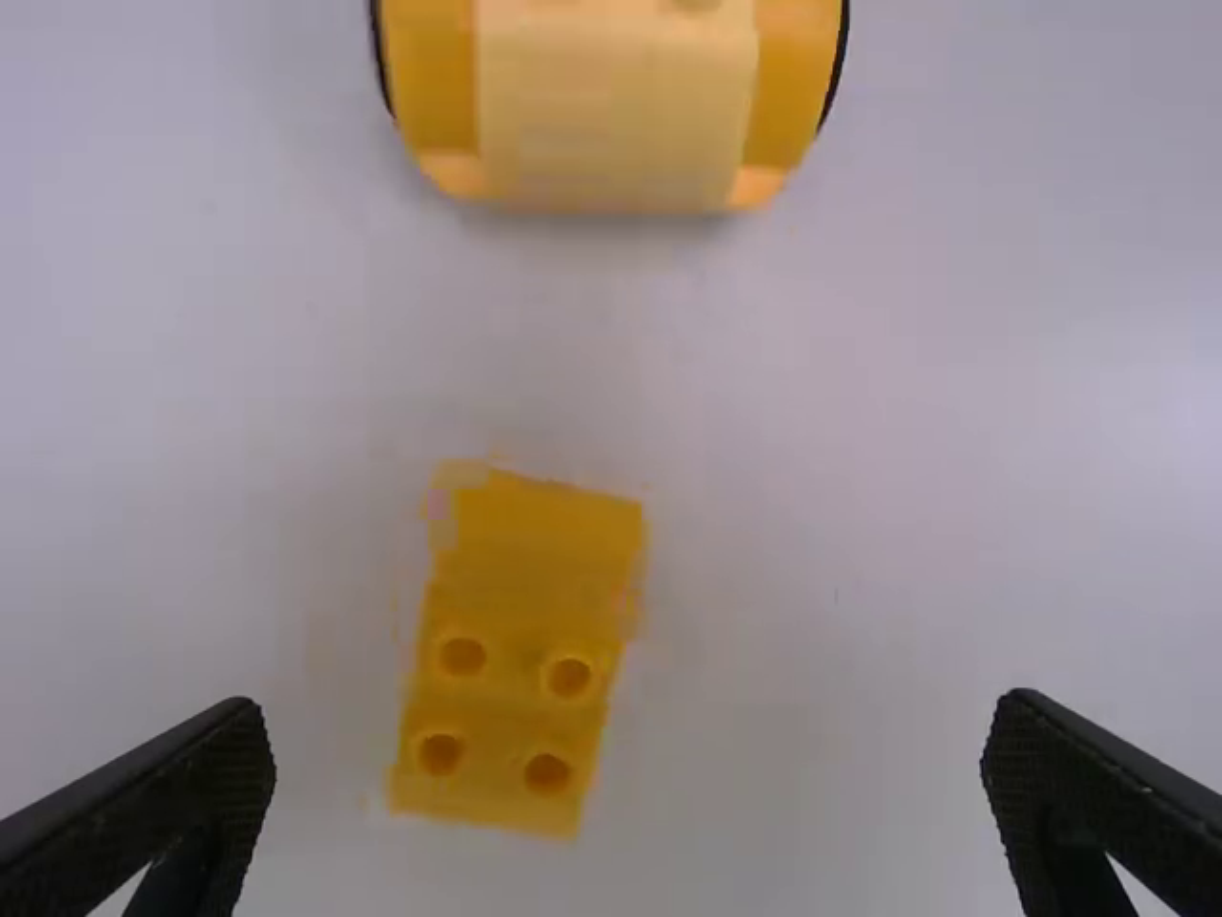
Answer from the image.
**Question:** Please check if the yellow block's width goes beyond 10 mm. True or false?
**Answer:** true

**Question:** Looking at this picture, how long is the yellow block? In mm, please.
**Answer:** Best guess, 55 mm.

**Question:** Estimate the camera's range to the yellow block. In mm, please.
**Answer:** 109 mm or so.

